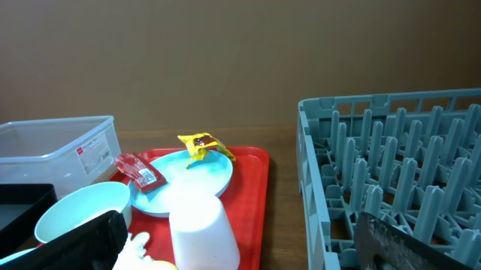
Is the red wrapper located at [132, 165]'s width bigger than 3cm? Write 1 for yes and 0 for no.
1
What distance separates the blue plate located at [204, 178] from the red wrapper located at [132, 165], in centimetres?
12.9
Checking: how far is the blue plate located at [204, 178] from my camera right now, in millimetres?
441
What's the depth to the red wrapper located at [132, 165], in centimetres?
43.0
